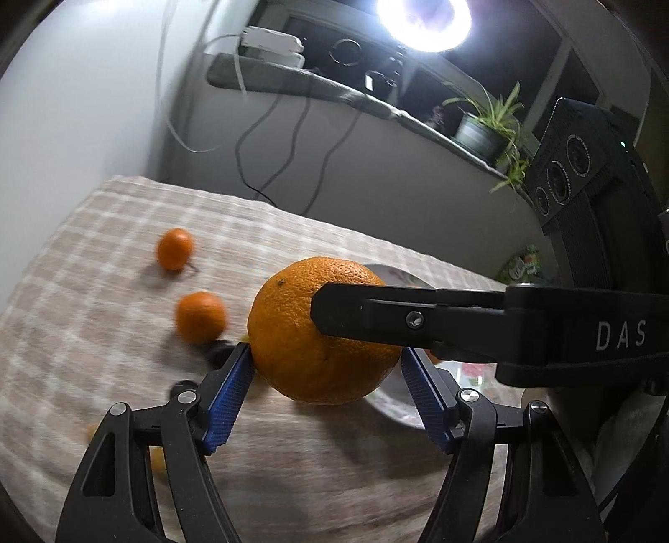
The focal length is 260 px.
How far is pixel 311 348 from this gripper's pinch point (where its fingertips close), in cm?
4.3

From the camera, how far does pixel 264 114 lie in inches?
17.51

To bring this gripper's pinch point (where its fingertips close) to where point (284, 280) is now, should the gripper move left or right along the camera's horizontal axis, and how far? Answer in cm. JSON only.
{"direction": "left", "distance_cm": 1.8}

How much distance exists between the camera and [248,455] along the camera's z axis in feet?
0.413

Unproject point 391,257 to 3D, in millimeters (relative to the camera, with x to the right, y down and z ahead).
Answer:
(90, -29, 363)

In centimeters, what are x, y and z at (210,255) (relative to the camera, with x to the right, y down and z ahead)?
(-11.7, -2.3, 23.4)

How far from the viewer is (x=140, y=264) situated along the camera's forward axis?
189 millimetres

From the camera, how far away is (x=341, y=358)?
0.290 feet

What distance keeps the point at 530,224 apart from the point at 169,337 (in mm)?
1060

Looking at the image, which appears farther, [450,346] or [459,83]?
[459,83]

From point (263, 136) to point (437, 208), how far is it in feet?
1.629

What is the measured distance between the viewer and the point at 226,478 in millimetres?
109

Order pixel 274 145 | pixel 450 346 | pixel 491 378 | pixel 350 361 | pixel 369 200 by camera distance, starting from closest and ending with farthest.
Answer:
pixel 450 346 → pixel 350 361 → pixel 491 378 → pixel 274 145 → pixel 369 200

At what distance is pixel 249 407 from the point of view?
15.1 centimetres

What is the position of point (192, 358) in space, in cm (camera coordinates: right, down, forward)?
(-9.8, 5.7, 15.9)

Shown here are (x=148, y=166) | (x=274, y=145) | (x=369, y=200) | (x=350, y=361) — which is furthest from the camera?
(x=369, y=200)

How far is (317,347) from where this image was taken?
88mm

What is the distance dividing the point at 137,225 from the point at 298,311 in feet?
0.788

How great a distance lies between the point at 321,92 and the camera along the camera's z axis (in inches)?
16.99

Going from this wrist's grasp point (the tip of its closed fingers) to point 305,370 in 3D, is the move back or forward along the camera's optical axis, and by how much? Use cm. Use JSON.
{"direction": "back", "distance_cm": 4.1}

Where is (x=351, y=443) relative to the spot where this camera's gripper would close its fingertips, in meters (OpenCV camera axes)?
(0.016, 0.083, 0.025)

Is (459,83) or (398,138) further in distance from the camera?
(459,83)

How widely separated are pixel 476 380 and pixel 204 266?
284 mm

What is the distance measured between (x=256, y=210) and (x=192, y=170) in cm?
35.3

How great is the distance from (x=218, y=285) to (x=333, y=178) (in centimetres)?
45.5

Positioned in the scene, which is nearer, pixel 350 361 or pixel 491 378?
pixel 350 361

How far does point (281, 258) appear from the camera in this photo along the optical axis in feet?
0.887
